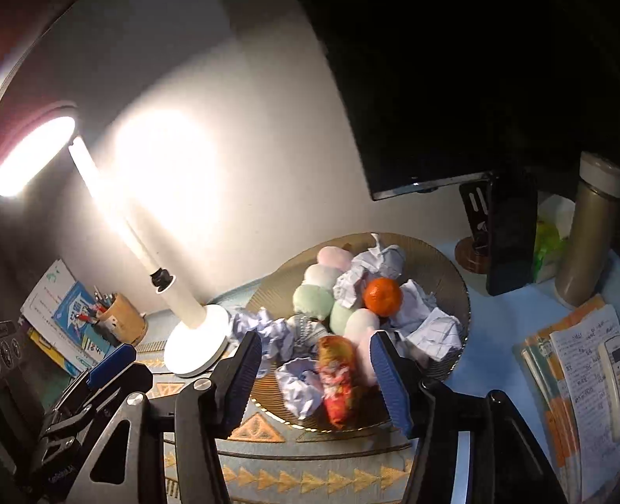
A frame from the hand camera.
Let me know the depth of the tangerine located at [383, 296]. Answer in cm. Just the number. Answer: 22.0
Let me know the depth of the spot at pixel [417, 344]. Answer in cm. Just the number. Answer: 18.8
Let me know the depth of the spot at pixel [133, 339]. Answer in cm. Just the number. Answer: 45.1
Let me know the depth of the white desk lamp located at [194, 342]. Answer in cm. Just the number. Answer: 37.5
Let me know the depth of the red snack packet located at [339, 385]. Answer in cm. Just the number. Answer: 18.1
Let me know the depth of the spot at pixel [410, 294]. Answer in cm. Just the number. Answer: 23.4
